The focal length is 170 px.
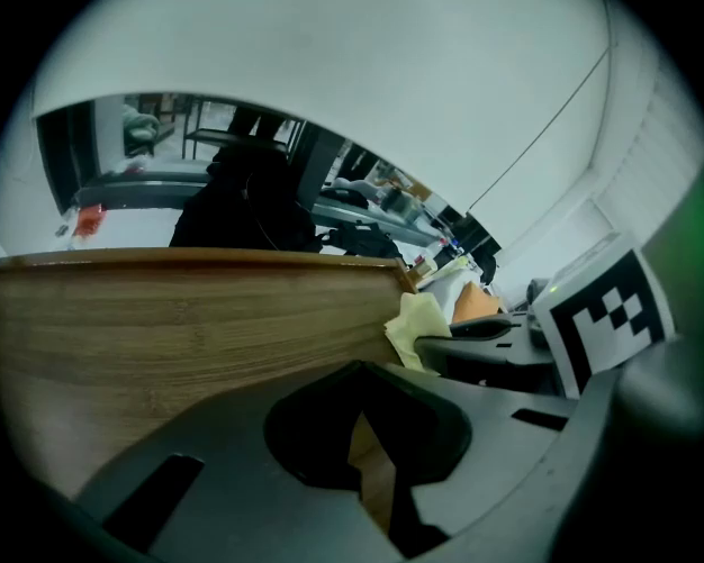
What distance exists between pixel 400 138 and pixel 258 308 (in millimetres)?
553

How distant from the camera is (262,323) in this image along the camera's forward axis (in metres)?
0.120

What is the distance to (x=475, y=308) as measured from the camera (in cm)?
81.5

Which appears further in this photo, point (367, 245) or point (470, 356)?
point (367, 245)

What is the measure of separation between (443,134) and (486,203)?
0.657m

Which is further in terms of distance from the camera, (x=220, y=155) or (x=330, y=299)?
(x=220, y=155)

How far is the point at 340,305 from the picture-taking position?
0.536 ft

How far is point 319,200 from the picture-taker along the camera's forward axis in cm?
71.6

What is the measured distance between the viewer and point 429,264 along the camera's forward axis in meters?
0.211

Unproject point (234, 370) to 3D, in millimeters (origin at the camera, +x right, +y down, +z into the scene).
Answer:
(-79, 59, 94)

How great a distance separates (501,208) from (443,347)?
4.482 ft

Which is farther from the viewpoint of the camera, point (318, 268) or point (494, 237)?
point (494, 237)

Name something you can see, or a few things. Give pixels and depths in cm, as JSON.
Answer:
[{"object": "cloth", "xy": [416, 328], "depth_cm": 16.3}]

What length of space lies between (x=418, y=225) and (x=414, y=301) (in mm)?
1385

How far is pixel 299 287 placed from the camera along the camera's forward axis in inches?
5.98

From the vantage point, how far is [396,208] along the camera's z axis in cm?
125.0

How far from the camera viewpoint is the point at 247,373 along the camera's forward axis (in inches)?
3.82

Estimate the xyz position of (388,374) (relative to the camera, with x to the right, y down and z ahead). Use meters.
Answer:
(0.019, 0.051, 0.084)
